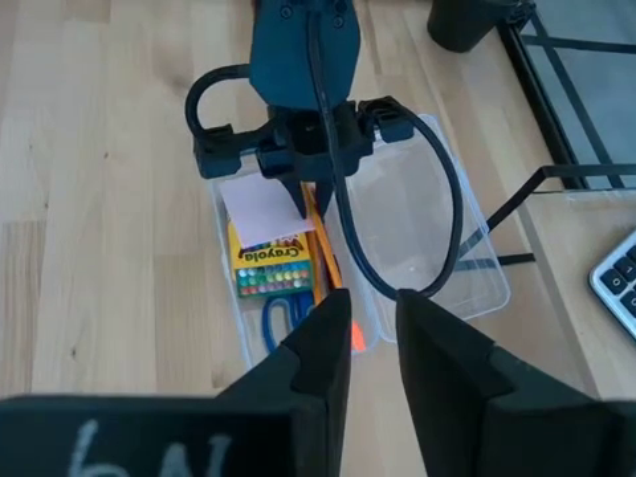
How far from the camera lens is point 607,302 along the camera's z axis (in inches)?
12.73

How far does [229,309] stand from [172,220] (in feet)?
0.36

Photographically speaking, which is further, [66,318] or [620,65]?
[620,65]

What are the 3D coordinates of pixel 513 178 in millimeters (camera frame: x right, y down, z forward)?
(267, -82, 574)

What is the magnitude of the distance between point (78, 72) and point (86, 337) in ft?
0.98

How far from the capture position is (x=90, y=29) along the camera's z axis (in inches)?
20.11

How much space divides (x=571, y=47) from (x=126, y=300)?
8.105 feet

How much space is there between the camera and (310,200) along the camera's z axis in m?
0.41

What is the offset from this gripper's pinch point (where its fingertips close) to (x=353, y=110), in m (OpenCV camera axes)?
(0.011, -0.109, 0.195)

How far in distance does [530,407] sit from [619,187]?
42.2 cm

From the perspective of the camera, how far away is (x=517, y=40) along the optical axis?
0.67 meters

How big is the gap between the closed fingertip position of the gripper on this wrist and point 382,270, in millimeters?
368

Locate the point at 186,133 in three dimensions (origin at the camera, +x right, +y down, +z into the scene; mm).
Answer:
(-148, -118, 484)

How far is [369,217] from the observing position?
0.49m

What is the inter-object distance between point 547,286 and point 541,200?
0.07 meters

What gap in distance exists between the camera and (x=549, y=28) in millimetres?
2126

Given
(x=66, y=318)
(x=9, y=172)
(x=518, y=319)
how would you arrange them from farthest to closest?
(x=518, y=319), (x=9, y=172), (x=66, y=318)

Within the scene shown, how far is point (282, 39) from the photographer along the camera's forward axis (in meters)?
0.23

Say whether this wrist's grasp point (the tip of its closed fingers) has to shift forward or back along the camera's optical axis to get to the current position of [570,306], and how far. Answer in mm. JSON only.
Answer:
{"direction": "forward", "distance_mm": 217}

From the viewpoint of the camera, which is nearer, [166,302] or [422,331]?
[422,331]

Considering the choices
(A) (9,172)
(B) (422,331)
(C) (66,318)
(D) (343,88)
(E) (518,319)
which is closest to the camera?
(B) (422,331)

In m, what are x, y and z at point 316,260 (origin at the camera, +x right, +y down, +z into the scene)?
(-0.002, 0.021, 0.419)

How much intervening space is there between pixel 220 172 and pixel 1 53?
340 millimetres

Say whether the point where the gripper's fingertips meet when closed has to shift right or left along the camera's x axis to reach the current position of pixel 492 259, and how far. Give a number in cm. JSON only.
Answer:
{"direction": "right", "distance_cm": 14.6}

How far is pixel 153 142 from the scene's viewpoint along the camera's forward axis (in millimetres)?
471

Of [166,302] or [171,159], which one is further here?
[171,159]

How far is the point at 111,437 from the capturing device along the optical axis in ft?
0.11
